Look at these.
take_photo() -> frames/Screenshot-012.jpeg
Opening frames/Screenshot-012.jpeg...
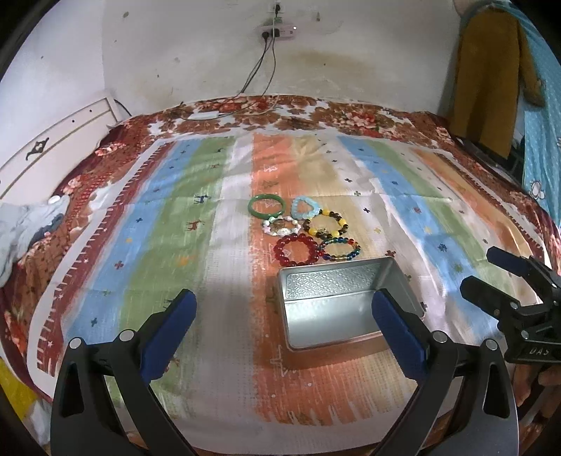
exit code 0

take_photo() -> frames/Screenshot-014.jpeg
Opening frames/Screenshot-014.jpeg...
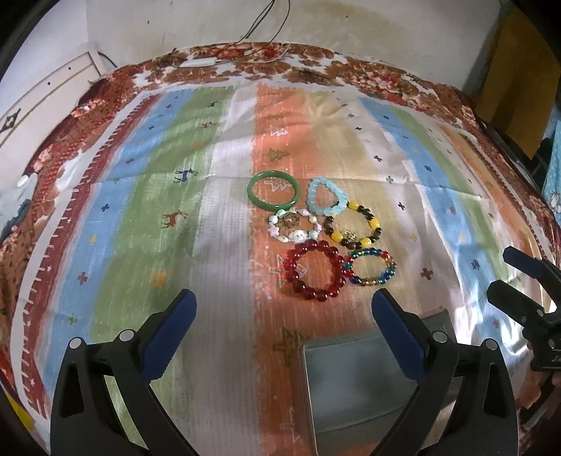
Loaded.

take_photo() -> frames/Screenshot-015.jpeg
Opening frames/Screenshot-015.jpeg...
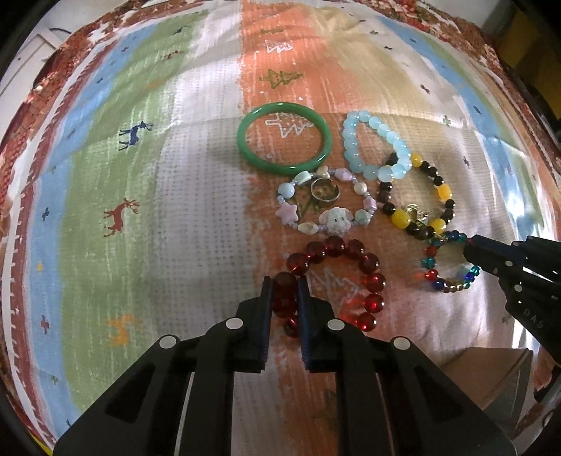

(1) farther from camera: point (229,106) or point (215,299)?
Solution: Point (229,106)
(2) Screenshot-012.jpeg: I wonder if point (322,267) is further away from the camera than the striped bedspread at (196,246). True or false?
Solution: False
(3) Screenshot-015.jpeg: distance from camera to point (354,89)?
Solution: About 0.177m
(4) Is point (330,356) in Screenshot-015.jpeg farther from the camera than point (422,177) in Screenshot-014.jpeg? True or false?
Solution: False
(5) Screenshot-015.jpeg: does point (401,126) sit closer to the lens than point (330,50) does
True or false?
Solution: True
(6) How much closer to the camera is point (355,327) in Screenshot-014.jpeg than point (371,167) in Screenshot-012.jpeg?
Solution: 0.364m
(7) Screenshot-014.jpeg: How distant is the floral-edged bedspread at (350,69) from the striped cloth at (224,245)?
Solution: About 0.859m
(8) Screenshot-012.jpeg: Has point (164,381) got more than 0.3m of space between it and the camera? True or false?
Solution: False
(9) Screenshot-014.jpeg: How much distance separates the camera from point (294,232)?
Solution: About 0.257m
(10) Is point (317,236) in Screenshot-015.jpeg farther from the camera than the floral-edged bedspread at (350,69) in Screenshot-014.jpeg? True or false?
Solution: False
